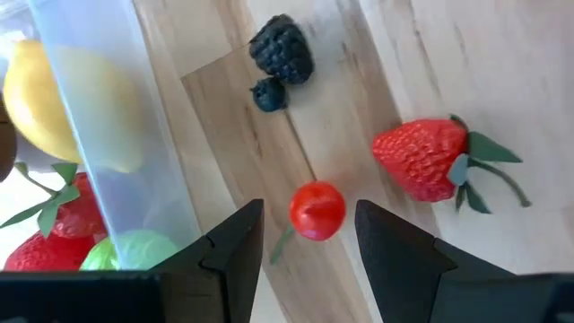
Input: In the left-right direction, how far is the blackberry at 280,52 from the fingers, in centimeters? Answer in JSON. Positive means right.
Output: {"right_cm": -1.4}
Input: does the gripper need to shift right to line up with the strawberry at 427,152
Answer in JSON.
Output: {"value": true}
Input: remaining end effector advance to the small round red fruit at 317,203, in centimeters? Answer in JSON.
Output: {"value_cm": 0.8}
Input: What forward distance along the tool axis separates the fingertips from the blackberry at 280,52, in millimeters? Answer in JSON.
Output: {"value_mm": 20}
